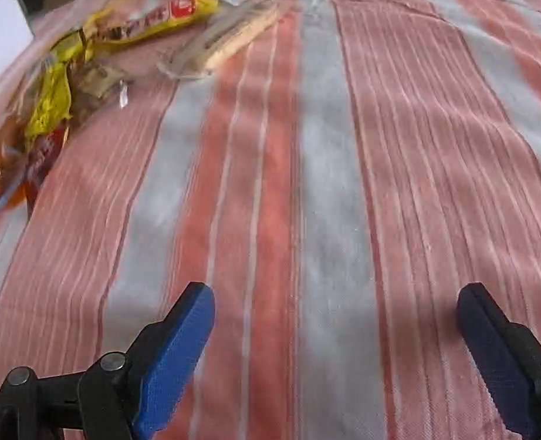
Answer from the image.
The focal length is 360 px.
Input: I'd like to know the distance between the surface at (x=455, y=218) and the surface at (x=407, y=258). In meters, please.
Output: 0.025
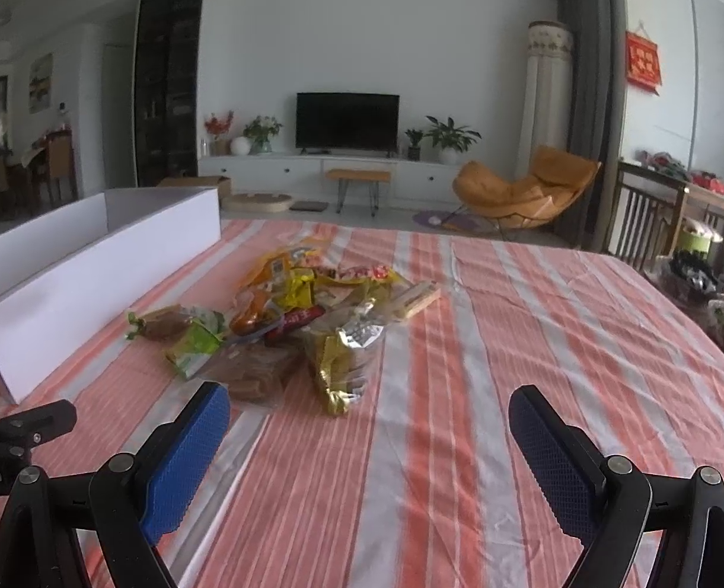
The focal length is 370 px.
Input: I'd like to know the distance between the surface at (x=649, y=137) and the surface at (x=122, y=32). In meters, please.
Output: 5.165
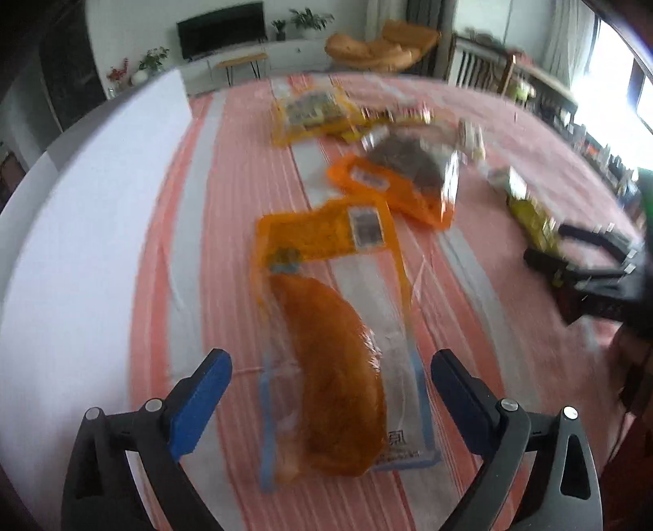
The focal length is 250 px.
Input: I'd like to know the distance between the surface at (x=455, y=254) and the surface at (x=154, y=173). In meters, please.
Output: 0.280
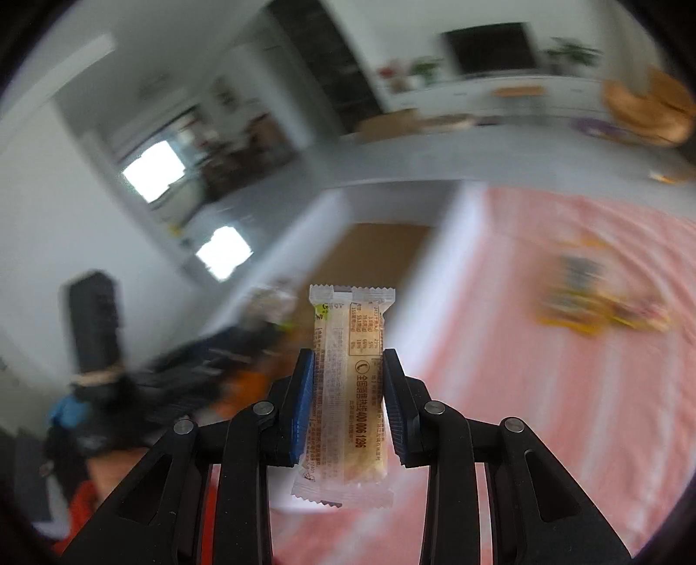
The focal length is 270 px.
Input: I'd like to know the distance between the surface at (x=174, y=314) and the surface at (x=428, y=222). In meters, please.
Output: 2.103
